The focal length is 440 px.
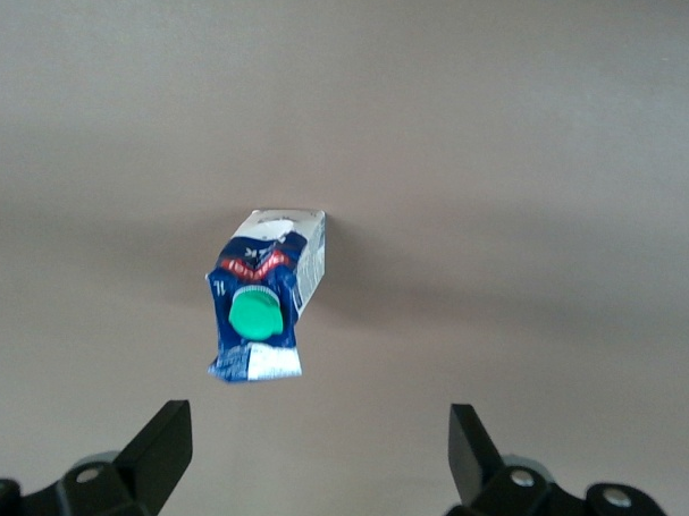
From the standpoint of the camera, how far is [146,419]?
543mm

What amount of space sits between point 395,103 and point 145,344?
0.383 meters

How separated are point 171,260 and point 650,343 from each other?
53.7 cm

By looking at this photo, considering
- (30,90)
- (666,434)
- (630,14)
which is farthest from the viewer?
(666,434)

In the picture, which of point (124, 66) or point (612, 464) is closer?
point (124, 66)

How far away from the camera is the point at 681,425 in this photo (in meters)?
0.512

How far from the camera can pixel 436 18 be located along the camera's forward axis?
1.282ft

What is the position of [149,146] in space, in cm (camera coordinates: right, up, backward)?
(-19.4, 11.1, -43.9)

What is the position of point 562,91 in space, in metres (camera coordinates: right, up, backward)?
(0.205, 0.157, -0.404)

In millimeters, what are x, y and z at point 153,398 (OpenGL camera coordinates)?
(-230, -170, -534)

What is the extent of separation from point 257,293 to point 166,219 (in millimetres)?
236

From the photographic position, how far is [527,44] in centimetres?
39.4

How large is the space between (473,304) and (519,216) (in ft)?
0.347

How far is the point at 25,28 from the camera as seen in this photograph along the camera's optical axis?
1.345ft

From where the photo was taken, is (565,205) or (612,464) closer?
(565,205)

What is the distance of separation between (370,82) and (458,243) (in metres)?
0.183

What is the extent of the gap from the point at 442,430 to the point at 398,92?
38.9 cm

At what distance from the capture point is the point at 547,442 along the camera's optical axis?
52.7 centimetres

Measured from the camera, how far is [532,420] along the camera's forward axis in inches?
20.40

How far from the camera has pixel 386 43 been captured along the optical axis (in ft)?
1.309

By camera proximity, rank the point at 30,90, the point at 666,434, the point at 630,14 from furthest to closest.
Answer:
1. the point at 666,434
2. the point at 30,90
3. the point at 630,14

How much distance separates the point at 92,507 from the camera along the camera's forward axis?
0.321 feet
